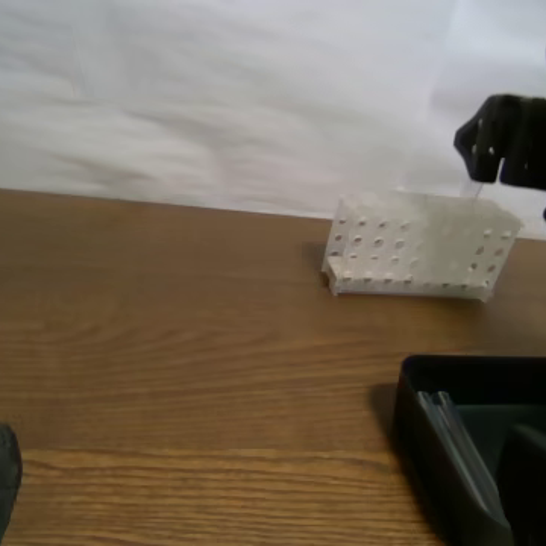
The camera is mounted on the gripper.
I need to center on the white perforated plastic rack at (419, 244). Shift left or right? Answer: right
Robot, how far forward along the approach axis is the white perforated plastic rack from your fingertips? Measure in cm. Just the number. Answer: 38.6
